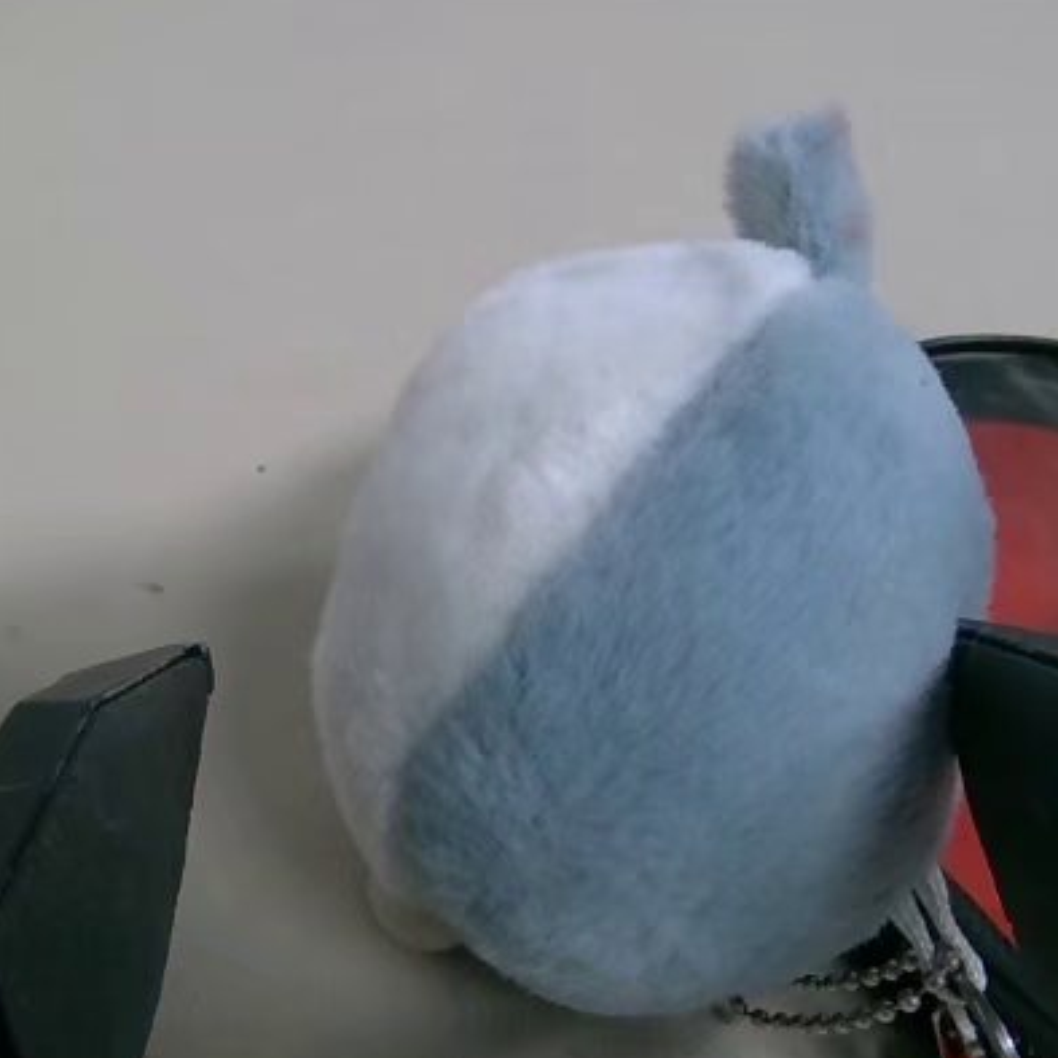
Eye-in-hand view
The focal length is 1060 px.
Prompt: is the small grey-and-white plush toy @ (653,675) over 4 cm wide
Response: yes

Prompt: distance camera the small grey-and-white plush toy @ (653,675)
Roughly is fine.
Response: 8 cm or so.

